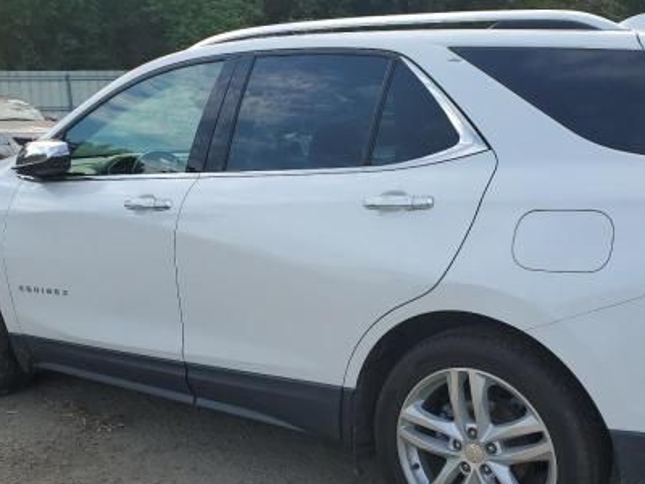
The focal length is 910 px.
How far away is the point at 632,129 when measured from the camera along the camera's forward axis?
272cm

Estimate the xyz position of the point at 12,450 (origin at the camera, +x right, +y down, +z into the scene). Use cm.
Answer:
(-135, 92, 407)

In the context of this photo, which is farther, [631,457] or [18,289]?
[18,289]

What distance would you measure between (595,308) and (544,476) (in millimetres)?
650

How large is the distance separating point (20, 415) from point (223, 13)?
103ft

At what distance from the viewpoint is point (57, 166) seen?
412 cm

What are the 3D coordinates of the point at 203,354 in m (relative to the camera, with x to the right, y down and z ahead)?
(-0.46, 0.44, 3.59)

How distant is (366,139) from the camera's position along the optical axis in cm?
323

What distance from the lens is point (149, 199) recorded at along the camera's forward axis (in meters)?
3.72

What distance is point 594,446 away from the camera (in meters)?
2.70

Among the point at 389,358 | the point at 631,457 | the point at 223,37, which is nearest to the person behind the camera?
the point at 631,457

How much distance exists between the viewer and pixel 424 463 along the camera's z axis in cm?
307

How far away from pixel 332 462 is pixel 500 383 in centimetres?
128

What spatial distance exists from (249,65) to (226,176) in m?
0.48

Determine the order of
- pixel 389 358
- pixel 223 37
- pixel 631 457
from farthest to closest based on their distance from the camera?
1. pixel 223 37
2. pixel 389 358
3. pixel 631 457

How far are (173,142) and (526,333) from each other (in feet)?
5.96

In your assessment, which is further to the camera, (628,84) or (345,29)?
(345,29)

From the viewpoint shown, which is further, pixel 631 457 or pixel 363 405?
pixel 363 405

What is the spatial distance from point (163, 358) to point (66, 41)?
1329 inches

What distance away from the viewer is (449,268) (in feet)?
9.34

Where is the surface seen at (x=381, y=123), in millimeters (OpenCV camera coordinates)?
(209, -417, 3210)

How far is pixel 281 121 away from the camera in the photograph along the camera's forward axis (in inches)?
139

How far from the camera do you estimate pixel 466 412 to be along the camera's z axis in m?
2.91
